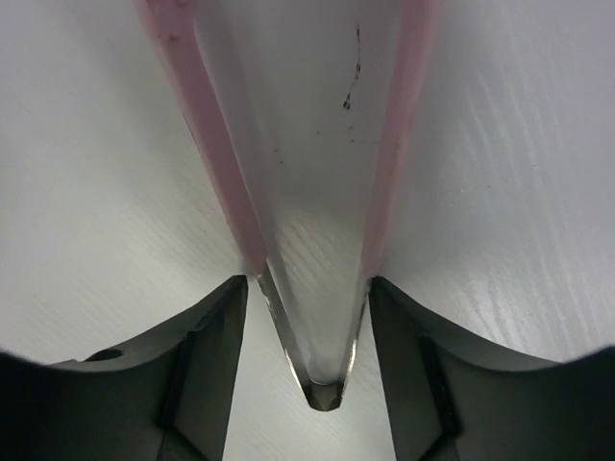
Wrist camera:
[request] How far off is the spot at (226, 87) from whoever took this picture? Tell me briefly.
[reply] Looks like 4.5 inches.
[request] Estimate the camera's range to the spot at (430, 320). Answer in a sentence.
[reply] I'd say 3.8 inches.
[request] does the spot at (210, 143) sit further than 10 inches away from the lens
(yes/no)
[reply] no
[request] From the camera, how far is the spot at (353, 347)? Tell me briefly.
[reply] 6.6 inches from the camera.
